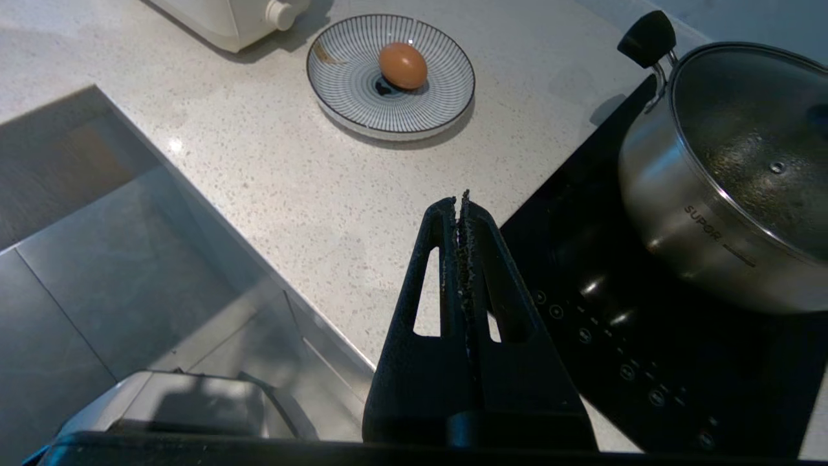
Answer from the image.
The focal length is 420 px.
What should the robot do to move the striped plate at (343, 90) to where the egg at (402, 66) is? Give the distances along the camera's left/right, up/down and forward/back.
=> 6.4 cm right; 2.2 cm up; 1.2 cm back
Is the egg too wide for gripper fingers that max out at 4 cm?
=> yep
